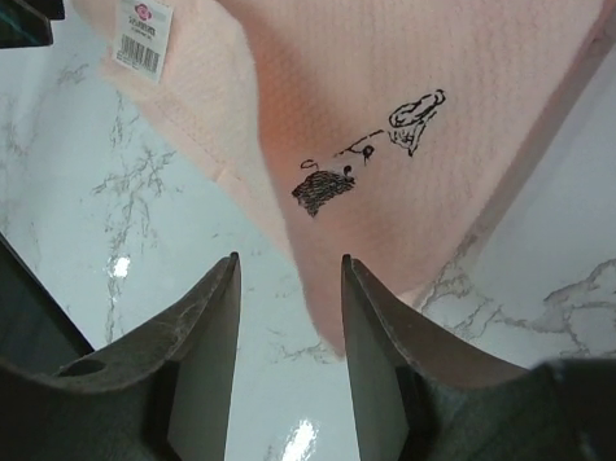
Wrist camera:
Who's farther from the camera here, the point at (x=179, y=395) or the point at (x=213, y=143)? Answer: The point at (x=213, y=143)
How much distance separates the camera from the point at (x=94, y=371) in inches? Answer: Approximately 2.8 in
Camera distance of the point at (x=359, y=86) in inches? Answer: Approximately 8.4 in
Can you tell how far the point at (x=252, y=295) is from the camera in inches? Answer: Approximately 10.2 in
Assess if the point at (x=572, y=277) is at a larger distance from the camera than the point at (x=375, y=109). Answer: No
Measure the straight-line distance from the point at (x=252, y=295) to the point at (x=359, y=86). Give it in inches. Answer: Approximately 4.6 in
